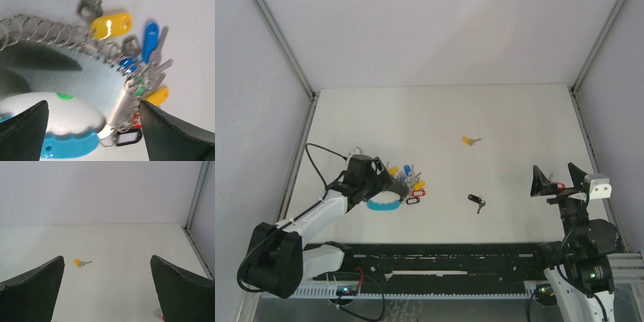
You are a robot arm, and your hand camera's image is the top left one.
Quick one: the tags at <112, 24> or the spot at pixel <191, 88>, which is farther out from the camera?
The spot at pixel <191, 88> is further away.

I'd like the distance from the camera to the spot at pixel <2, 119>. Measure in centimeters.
Looks like 15.2cm.

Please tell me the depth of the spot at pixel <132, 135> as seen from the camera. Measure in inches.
It's about 9.3in away.

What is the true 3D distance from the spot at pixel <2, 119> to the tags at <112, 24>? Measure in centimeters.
Straight line: 13.7cm.

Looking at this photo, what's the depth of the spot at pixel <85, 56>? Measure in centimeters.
17.7cm.

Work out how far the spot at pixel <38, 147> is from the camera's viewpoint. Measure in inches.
Its depth is about 4.7in.

